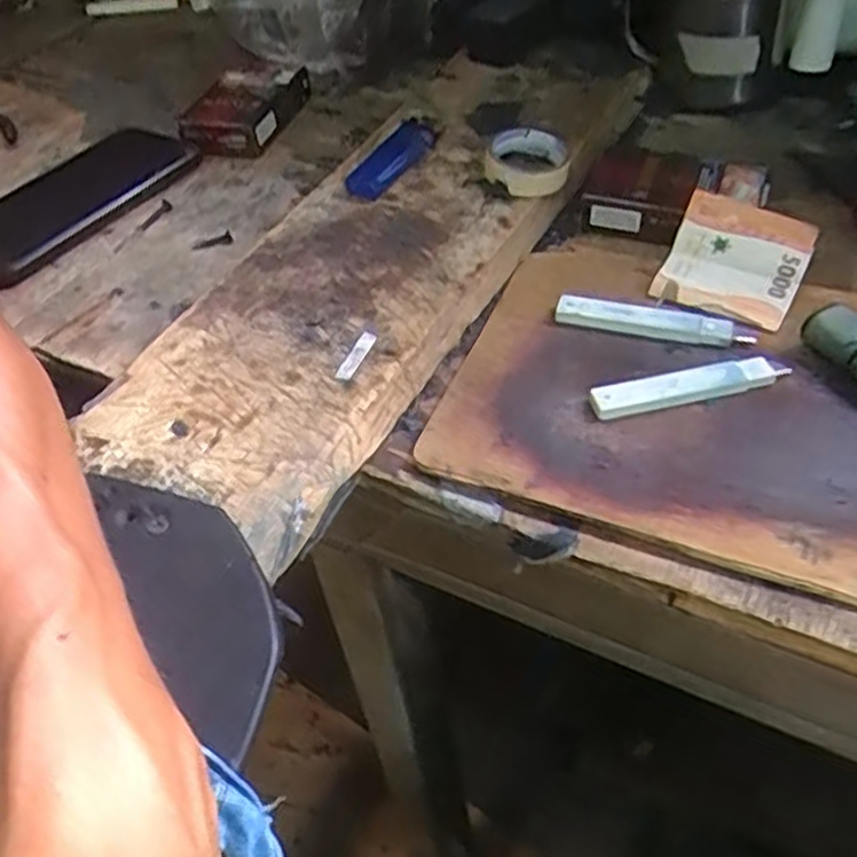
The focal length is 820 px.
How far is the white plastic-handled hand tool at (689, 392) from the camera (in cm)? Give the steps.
Edge pixels: (590, 408), (790, 368)
Real span across the view ≈ 9.1 cm
Apparent span = √((790 - 590)² + (408 - 368)²) = 204 px
Depth = focal length × real span / apparent span = 820 × 9.1 / 204 = 36.6 cm
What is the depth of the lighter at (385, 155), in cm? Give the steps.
Edge pixels: (353, 196), (428, 124)
Real span across the view ≈ 6.3 cm
Apparent span = √((428 - 353)² + (196 - 124)²) = 104 px
Depth = focal length × real span / apparent span = 820 × 6.3 / 104 = 49.7 cm
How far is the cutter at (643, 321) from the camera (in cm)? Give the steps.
Edge pixels: (555, 308), (757, 336)
Real span across the view ≈ 9.9 cm
Apparent span = √((757 - 555)² + (336 - 308)²) = 204 px
Depth = focal length × real span / apparent span = 820 × 9.9 / 204 = 39.8 cm
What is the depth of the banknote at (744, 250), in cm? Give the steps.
Edge pixels: (672, 242), (800, 285)
Real span across the view ≈ 6.8 cm
Apparent span = √((800 - 672)² + (285 - 242)²) = 135 px
Depth = focal length × real span / apparent span = 820 × 6.8 / 135 = 41.3 cm
